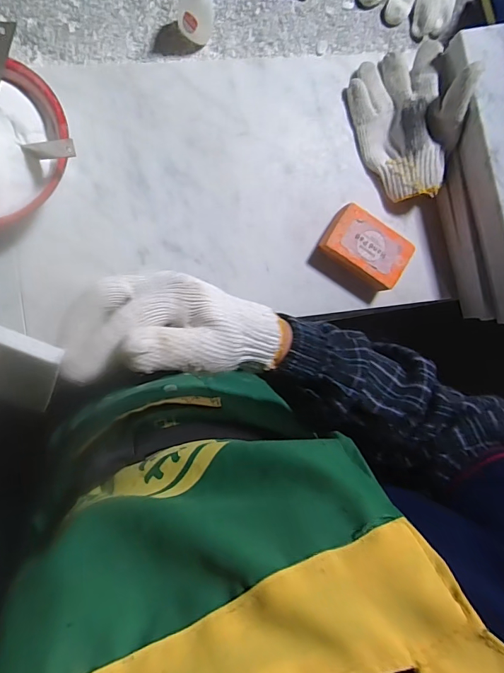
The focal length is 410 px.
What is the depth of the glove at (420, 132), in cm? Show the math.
Opposite edges: (427, 39), (427, 196)
Physical size ≈ 17.4 cm
Size in pixels = 196 - 39 = 157 px
Distance = focal length × physical size / size in pixels = 410 × 17.4 / 157 = 45.4 cm
